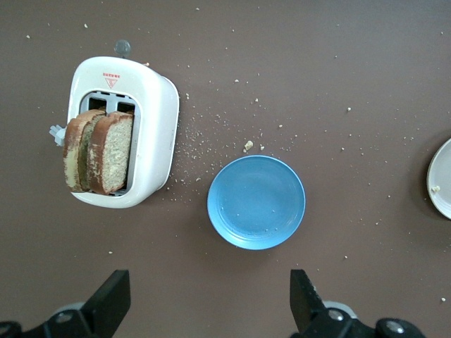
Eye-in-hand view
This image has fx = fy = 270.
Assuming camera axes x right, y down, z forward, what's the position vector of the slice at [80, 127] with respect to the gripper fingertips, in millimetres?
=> (-167, -116, 163)
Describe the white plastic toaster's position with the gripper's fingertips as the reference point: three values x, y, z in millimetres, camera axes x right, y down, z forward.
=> (-136, -183, 214)
